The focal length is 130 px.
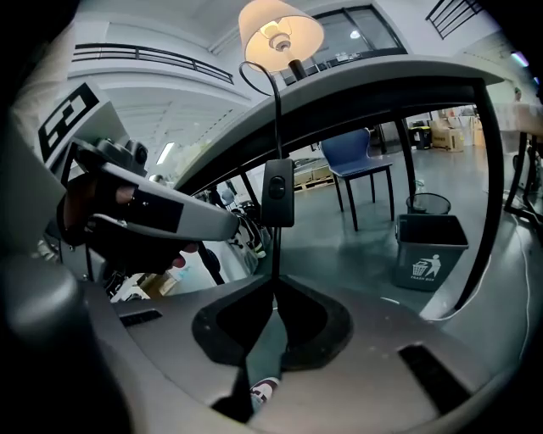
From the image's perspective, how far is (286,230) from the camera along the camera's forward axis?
4.155ft

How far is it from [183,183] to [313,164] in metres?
2.050

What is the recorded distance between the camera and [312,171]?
2072mm

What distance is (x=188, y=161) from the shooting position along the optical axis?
329 mm

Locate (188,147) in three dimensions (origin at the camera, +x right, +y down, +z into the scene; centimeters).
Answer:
(-28.1, -21.4, 34.4)

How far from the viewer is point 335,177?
3.400 feet

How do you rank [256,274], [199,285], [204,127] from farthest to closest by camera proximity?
[204,127]
[199,285]
[256,274]

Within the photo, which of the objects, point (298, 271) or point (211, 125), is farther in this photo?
point (211, 125)

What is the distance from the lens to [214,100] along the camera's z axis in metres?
1.971

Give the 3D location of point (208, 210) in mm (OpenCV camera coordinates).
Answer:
(-44, -1, 79)

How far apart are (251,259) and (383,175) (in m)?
1.962

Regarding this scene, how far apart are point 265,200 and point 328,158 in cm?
111.7

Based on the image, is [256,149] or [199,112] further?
[199,112]

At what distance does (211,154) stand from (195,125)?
407.0cm

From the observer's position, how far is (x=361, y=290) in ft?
1.567

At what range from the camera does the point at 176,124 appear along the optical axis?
2290 mm

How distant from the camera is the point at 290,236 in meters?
1.129

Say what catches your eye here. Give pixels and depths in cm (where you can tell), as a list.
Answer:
- blue chair (360, 162)
- grey bin (433, 249)
- inline switch (277, 191): 11.4 cm
